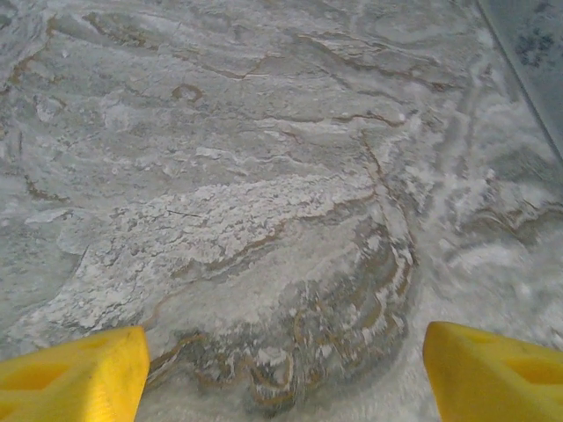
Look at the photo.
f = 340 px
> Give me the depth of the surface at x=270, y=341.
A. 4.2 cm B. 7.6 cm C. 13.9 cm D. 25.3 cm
C. 13.9 cm
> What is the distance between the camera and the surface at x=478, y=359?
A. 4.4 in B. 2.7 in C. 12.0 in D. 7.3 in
B. 2.7 in
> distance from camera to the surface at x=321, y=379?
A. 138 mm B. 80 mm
A. 138 mm
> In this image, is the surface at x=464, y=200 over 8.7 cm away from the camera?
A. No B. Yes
B. Yes
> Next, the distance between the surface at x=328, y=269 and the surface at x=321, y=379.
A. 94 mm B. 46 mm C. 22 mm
B. 46 mm
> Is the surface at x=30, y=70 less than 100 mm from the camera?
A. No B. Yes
A. No
